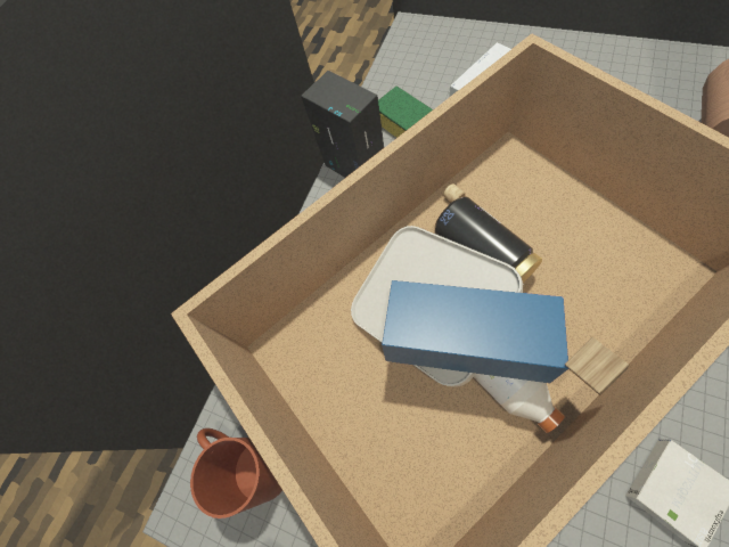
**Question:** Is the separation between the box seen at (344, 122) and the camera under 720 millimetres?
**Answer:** Yep

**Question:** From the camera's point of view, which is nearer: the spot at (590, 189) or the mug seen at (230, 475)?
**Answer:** The mug seen at (230, 475)

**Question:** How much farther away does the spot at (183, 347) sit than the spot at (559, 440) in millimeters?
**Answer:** 468 millimetres

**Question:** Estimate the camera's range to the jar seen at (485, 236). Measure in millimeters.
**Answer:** 528 millimetres

